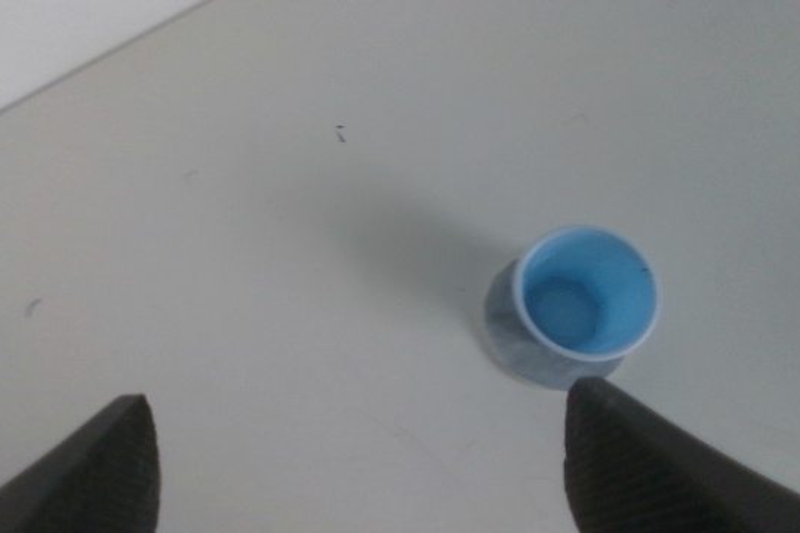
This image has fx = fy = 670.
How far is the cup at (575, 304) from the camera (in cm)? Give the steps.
Physical span ≈ 10.6 cm
Edge pixels: (503, 367), (637, 252)
Apparent span = sqrt((637 - 503)^2 + (367 - 252)^2) = 177 px
Distance from the camera = focal length * physical span / apparent span = 670 * 10.6 / 177 = 40.1 cm
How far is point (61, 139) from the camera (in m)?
0.501
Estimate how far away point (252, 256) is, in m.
0.460
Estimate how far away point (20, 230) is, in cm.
48.8
